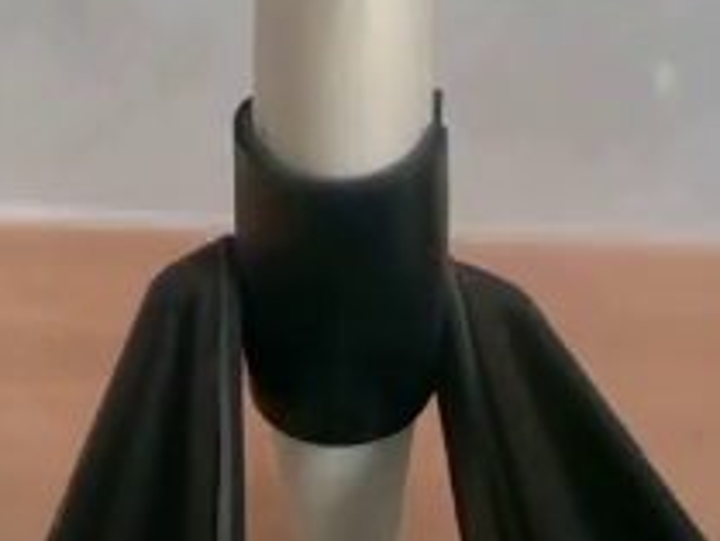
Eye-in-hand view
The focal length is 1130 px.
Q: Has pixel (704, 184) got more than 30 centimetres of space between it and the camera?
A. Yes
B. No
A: A
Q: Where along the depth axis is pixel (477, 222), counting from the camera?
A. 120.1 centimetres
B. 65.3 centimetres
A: B
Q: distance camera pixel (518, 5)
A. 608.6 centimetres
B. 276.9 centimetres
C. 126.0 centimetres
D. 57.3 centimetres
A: D
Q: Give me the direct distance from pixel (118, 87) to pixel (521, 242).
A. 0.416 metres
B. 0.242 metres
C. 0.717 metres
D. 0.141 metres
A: B
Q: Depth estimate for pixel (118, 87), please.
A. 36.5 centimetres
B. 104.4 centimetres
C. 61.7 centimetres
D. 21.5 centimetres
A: C
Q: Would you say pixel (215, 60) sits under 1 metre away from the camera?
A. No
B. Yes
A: B
